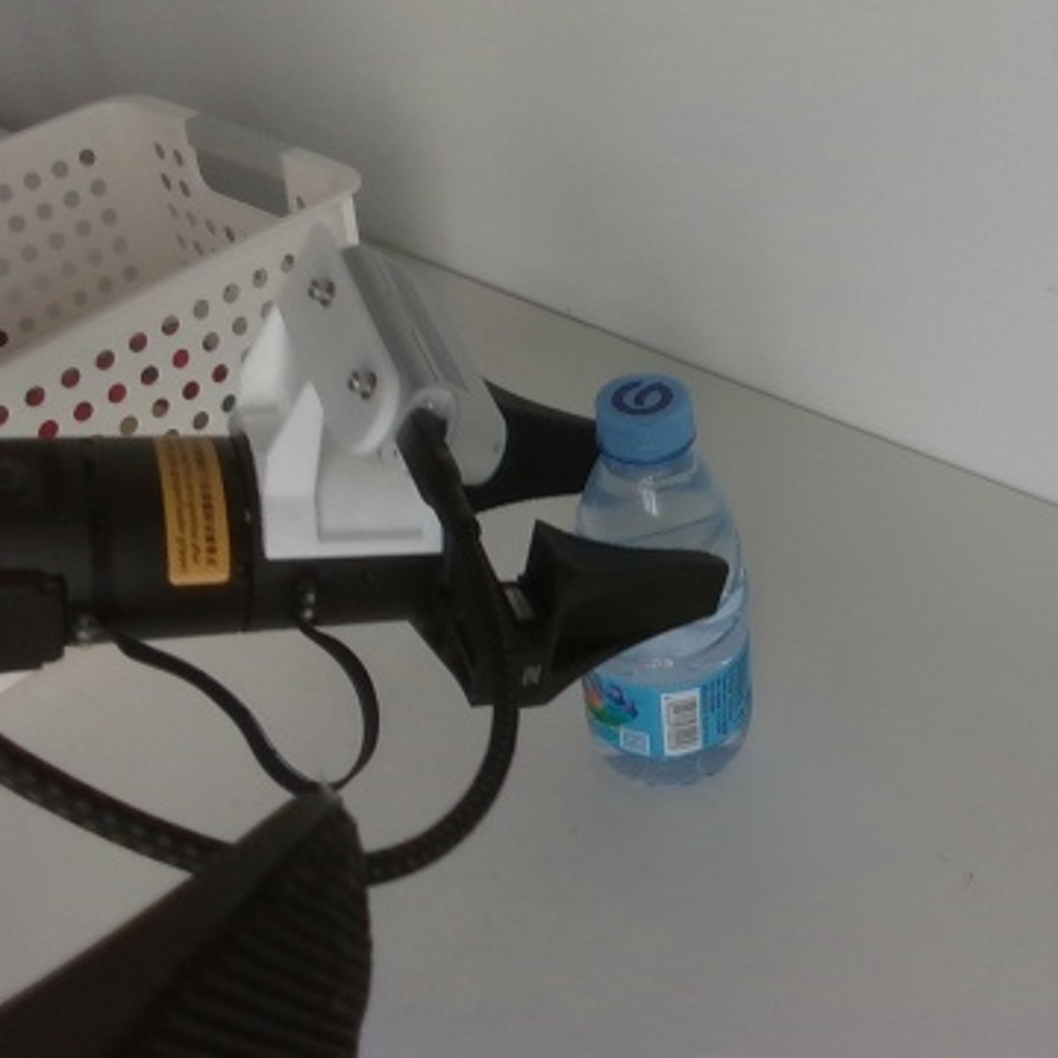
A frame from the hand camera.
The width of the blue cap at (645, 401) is 3.0 cm.
